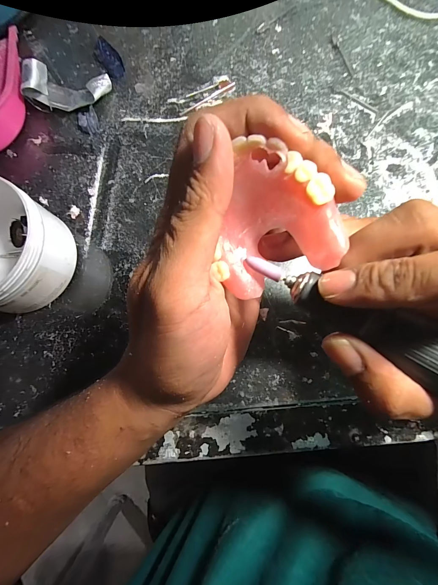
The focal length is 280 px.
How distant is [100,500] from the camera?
951 millimetres

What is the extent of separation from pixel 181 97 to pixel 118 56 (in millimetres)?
78

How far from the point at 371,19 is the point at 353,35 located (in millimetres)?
26

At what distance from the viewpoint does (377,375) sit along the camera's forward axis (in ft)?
0.343

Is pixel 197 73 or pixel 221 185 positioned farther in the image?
pixel 197 73

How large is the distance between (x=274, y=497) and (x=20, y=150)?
41.1 centimetres

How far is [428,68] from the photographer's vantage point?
10.05 inches

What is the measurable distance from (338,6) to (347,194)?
1.006 feet

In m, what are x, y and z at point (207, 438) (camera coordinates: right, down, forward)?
(-0.009, 0.111, 0.211)

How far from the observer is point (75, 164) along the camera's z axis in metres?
0.255

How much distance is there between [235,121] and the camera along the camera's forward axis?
10.4cm

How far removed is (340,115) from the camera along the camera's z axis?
9.89 inches

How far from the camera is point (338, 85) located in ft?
0.840

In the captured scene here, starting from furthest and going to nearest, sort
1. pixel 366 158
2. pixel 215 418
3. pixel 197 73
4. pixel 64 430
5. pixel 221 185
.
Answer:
pixel 197 73 > pixel 366 158 > pixel 215 418 > pixel 64 430 > pixel 221 185

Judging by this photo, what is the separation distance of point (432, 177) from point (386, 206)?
0.048 metres

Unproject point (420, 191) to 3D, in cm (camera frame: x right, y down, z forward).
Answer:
(17.1, -8.5, 23.5)

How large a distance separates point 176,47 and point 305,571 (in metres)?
0.457

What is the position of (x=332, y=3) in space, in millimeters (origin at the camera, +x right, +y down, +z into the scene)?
(112, -284, 274)

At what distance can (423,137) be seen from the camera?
0.242m

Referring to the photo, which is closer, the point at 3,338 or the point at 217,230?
the point at 217,230

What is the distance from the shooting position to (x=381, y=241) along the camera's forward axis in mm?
102

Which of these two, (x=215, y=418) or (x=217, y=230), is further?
(x=215, y=418)

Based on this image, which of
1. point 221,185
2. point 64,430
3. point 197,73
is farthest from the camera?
point 197,73
